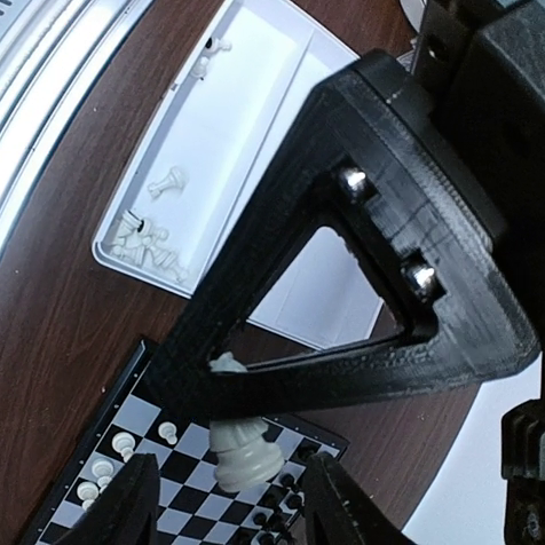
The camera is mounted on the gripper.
Are my fingertips within 46 cm of the three-compartment tray seen at (223, 118)? Answer in JSON. -> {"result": true}
Is the chessboard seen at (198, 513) leftwards compared to the claw? Answer in JSON. -> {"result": true}
What left-right and up-down translation of the end effector aligns it with the white chessman seen at (175, 181), leaving depth alone (cm)? Answer in JSON. Count right and up as positive. -> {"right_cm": -4.2, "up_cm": 2.9}
Up or down, in the image from the gripper's camera, to point the fingers at the chessboard? Answer in JSON. -> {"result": "down"}
What is the depth gap between the gripper fingertips and the chessboard, along the approach direction only (cm)? Answer in JSON. -> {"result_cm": 14.9}
